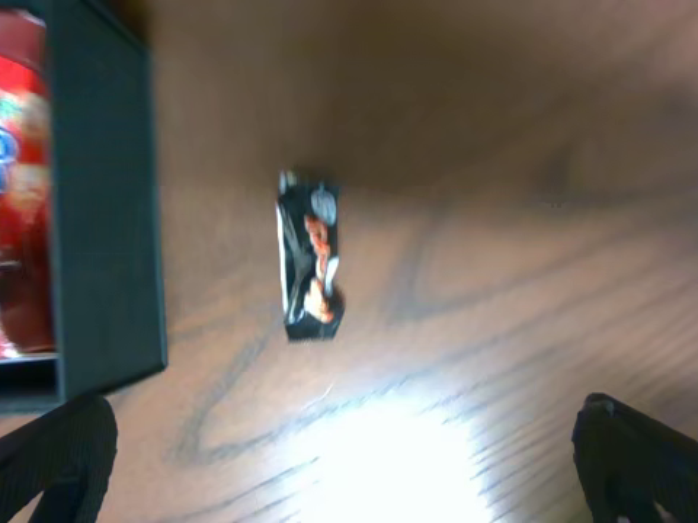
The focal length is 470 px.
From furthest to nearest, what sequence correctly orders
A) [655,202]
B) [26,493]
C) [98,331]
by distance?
[655,202]
[98,331]
[26,493]

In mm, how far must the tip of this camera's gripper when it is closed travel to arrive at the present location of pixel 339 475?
172

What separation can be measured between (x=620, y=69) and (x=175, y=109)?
0.24 metres

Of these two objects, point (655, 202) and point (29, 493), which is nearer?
point (29, 493)

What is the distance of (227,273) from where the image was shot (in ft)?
0.84

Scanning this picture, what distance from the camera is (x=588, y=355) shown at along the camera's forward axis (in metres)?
0.24

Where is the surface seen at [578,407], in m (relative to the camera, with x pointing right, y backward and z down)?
(0.115, -0.238, 0.074)

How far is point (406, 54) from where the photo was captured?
0.25m

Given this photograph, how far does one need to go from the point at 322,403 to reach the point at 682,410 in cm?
18.0

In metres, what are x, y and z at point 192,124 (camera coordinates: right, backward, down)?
(-0.087, -0.261, -0.076)

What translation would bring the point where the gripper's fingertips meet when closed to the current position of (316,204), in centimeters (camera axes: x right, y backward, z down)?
(-1.5, -14.0, -6.3)

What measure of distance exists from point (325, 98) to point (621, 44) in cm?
15.5

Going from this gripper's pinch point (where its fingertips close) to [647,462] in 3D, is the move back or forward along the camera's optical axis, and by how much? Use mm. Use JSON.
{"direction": "back", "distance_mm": 21}

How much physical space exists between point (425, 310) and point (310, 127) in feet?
0.38

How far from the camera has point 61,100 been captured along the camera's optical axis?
0.18 metres

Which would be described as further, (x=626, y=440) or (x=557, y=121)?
(x=557, y=121)

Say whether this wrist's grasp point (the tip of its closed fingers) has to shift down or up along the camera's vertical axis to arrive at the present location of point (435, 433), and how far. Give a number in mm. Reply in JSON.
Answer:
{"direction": "down", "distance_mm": 55}

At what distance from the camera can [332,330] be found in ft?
0.77

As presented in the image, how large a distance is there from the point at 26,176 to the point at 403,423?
0.20 meters

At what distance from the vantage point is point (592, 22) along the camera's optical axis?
0.797 feet

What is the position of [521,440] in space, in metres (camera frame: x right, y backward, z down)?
(0.087, -0.240, 0.091)

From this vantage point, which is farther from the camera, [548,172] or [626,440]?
[548,172]

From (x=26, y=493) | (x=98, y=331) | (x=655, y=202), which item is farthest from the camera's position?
(x=655, y=202)

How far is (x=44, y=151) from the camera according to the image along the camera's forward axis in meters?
0.18

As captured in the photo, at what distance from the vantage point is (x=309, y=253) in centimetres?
22.8

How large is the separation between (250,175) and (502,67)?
0.475 feet

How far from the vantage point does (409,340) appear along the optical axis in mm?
246
